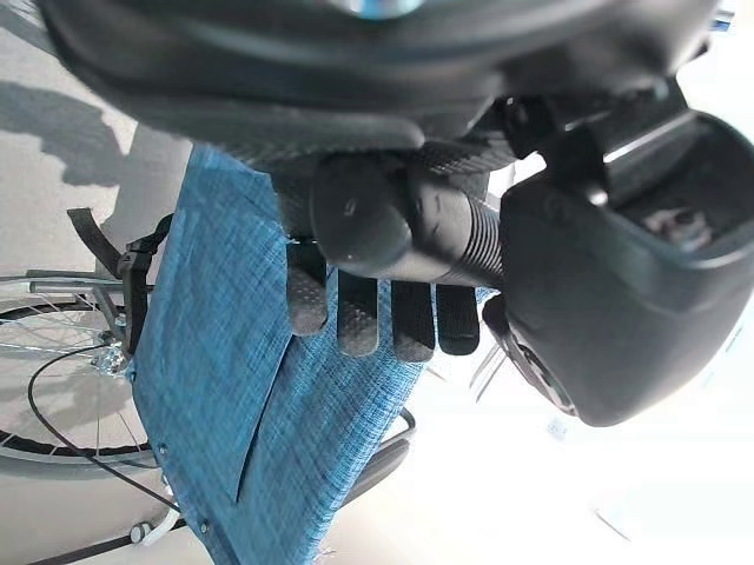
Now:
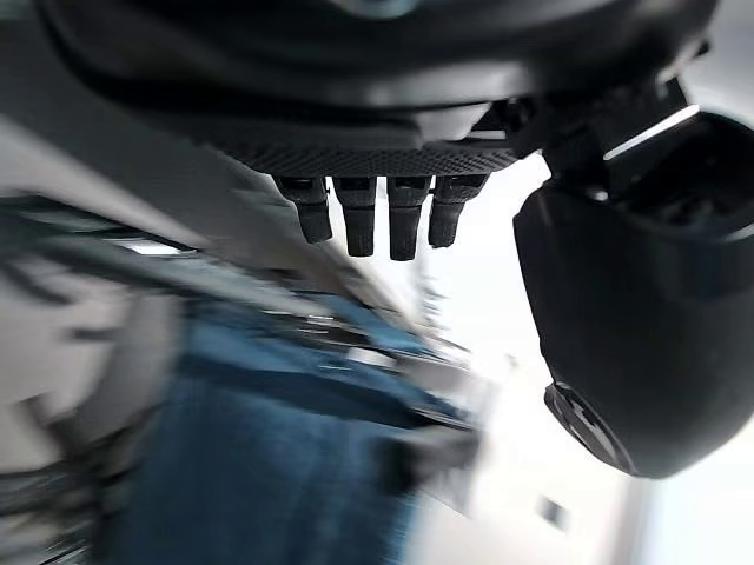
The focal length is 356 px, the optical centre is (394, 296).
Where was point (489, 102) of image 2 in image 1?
on the gripper
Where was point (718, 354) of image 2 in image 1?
on the gripper
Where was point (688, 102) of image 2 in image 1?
on the gripper
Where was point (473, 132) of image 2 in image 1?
on the gripper
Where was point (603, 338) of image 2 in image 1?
on the gripper
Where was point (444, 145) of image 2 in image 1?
on the gripper
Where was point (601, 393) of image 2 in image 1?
on the gripper
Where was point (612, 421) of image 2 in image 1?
on the gripper
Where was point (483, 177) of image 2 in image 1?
on the gripper
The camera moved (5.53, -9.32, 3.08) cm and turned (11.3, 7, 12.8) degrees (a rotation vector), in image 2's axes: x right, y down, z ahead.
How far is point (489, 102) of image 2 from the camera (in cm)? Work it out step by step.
Same point in image 1: it moves with the camera, so can't triangulate
Estimated depth ≈ 5.5 cm
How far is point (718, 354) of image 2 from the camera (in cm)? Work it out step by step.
Same point in image 1: it moves with the camera, so can't triangulate
Estimated depth ≈ 5.3 cm
